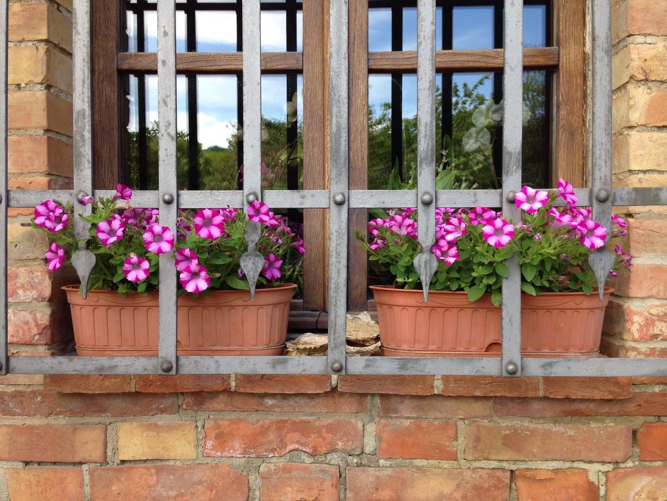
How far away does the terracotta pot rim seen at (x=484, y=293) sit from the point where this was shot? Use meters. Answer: 1.334 m.
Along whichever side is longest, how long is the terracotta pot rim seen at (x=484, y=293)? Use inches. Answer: 15.9 in.
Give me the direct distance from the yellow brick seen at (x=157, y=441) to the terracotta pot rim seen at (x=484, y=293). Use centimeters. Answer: 60.8 cm.
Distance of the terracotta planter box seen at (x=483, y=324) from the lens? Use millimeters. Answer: 1341 mm.
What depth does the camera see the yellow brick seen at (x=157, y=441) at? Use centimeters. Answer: 142.2 cm.
